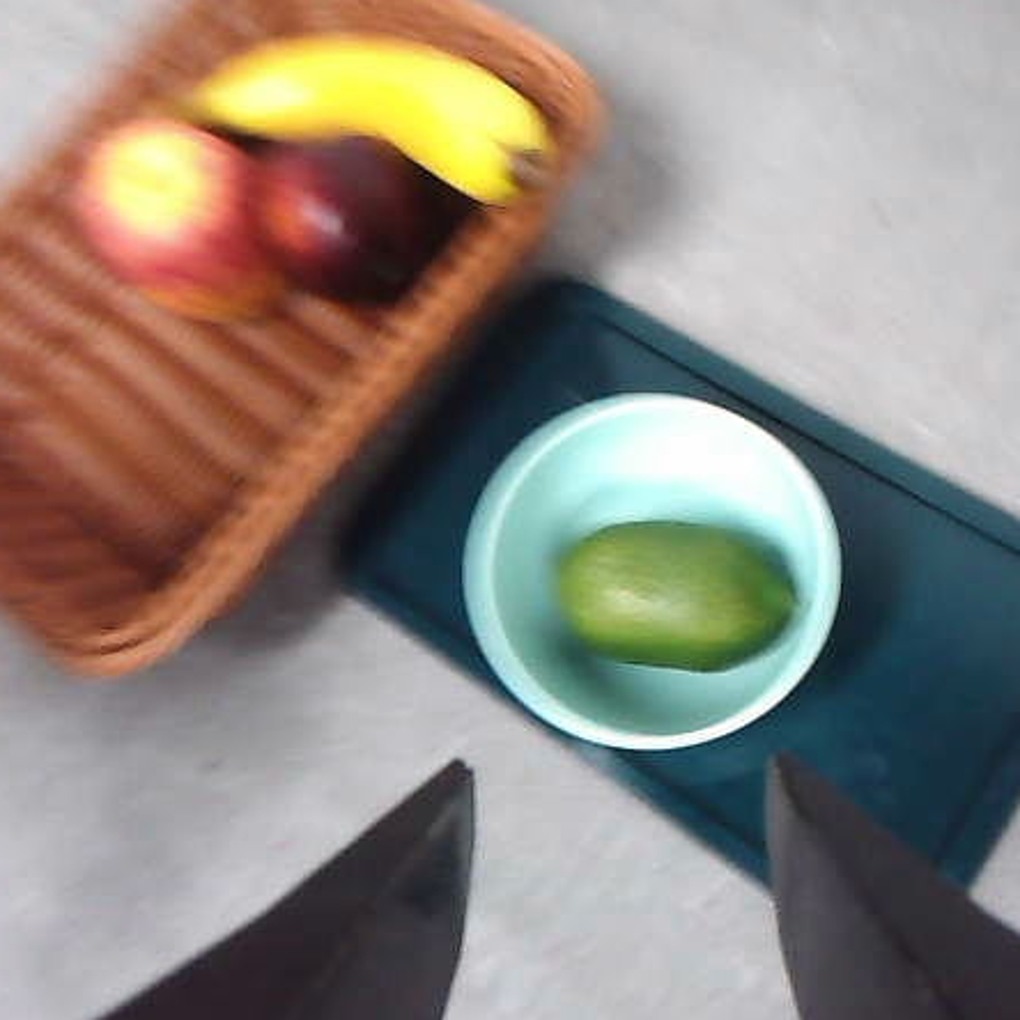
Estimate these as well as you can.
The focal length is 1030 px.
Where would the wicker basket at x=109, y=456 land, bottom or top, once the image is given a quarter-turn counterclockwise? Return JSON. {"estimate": "bottom"}
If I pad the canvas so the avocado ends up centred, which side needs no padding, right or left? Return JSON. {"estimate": "left"}
